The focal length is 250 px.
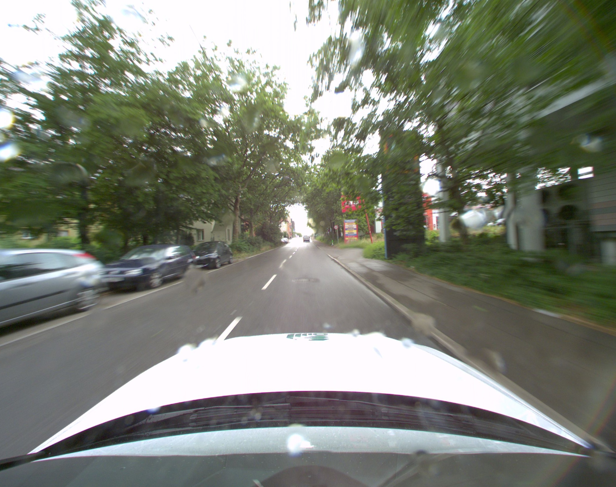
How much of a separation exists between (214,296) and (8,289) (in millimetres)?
3733

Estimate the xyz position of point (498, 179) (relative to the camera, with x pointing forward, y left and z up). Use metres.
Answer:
(18.41, -13.80, 4.58)

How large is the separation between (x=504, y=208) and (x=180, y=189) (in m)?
22.9

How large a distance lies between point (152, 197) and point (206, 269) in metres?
5.84

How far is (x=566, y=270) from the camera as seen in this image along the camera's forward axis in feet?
17.5

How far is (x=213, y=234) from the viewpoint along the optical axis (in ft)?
113

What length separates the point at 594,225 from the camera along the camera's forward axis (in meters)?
11.6

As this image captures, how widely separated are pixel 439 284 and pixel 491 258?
4.63 feet

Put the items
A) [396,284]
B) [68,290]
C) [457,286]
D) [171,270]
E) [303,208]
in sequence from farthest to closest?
1. [303,208]
2. [171,270]
3. [396,284]
4. [457,286]
5. [68,290]

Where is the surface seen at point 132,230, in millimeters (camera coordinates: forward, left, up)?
(16580, 11706, 853)

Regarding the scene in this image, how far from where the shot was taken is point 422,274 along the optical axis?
885 cm

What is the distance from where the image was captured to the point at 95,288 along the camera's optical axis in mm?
5987

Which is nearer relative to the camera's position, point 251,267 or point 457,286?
point 457,286

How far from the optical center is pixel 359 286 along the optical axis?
7997mm

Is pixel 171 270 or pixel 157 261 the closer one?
pixel 157 261

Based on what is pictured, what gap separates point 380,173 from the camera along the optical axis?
29.7 feet

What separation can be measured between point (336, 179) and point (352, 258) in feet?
21.9

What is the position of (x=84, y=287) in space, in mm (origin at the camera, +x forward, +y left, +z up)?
(5710, 5118, -983)

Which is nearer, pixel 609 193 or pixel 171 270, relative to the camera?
pixel 171 270

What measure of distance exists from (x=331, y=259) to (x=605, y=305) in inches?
553

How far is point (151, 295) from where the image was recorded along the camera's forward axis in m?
7.14

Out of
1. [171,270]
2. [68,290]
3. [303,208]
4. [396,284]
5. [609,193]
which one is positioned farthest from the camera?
[303,208]

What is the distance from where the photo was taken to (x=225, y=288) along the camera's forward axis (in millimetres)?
7894
